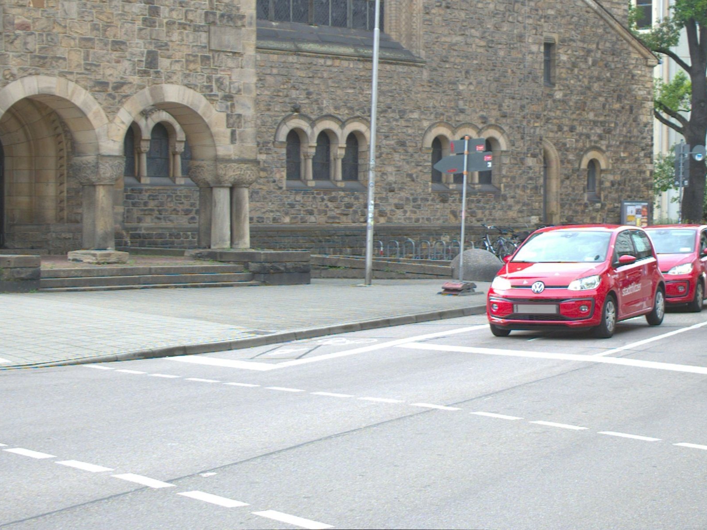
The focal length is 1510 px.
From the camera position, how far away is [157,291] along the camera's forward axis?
27224mm

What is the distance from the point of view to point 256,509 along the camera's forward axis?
8007 mm

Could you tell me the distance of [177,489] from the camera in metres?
8.54

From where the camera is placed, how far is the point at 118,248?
2945 centimetres

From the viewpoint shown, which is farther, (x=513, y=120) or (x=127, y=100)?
(x=513, y=120)

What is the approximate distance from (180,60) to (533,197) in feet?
61.7

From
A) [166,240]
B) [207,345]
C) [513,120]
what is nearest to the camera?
[207,345]

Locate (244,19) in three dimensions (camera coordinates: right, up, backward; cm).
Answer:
(-224, 502, -3112)

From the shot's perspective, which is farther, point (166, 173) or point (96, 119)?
point (166, 173)

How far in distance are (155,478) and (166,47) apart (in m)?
22.0

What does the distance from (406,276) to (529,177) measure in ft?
45.7

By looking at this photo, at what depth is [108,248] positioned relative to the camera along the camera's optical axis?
29.8 m

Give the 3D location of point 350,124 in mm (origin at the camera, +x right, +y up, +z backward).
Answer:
(-82, 3876, -42116)

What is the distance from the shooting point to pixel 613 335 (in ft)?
64.1

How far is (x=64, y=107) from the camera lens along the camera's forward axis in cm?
3460

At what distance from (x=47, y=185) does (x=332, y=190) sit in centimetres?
949

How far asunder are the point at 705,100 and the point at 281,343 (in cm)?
5441

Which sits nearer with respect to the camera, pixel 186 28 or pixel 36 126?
pixel 186 28

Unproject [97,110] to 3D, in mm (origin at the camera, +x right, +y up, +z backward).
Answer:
(-4918, 2954, -29078)

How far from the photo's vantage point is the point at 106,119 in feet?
95.9

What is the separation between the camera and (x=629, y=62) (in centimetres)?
5086

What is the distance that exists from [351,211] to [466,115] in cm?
521

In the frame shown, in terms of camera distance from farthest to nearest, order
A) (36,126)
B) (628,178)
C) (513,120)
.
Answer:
(628,178)
(513,120)
(36,126)
